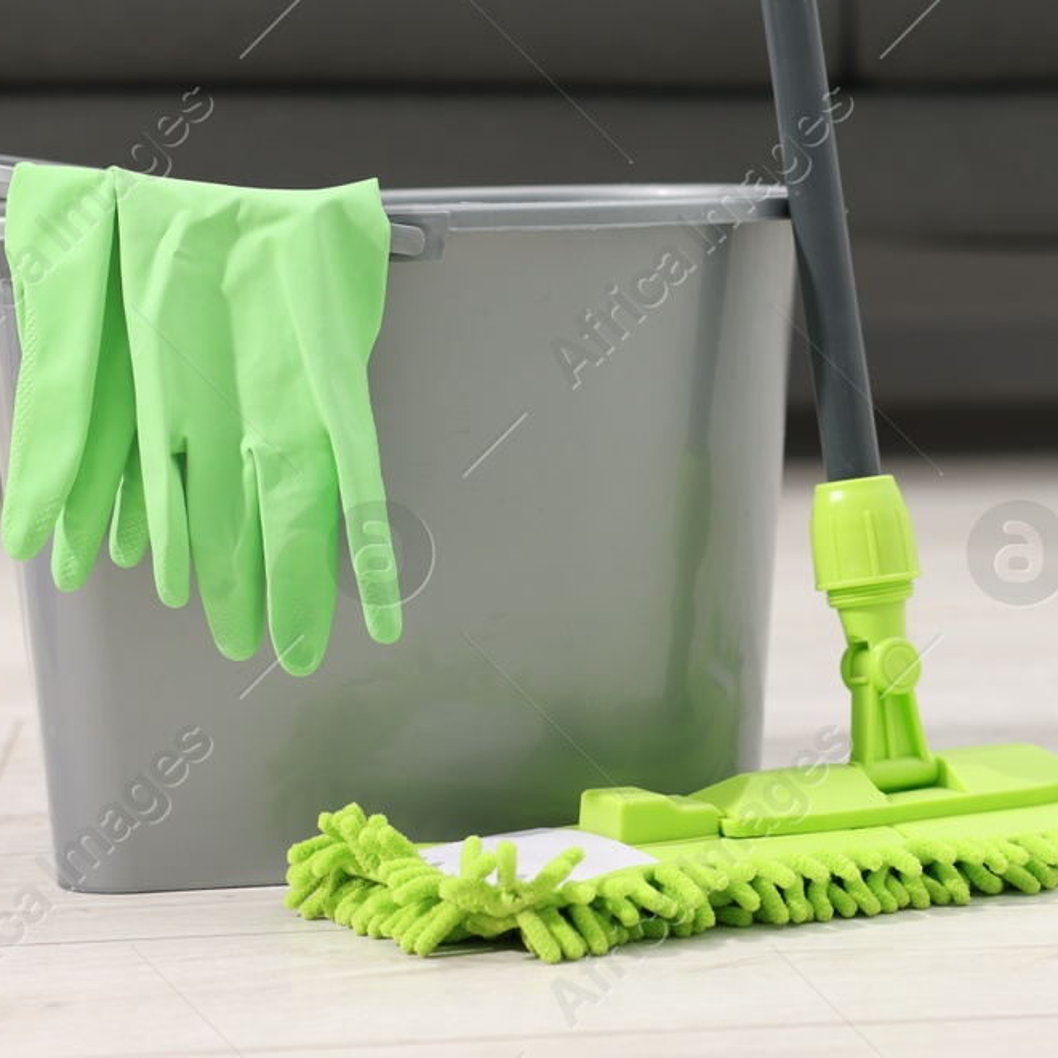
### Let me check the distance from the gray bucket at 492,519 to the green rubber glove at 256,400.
Going straight from the gray bucket at 492,519 to the green rubber glove at 256,400 covers 9.6 cm.

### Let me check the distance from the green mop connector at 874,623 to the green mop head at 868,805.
Going straight from the green mop connector at 874,623 to the green mop head at 868,805 covers 7.2 cm.

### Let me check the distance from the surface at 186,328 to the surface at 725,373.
Going straight from the surface at 186,328 to the surface at 725,373 covers 19.9 cm.

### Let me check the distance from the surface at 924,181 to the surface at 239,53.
Going straight from the surface at 924,181 to the surface at 239,53 covers 44.3 cm.

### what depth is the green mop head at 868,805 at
The green mop head at 868,805 has a depth from the camera of 114.8 cm.

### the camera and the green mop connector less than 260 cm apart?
yes

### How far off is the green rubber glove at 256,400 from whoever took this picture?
From where the picture was taken, the green rubber glove at 256,400 is about 111.7 cm away.

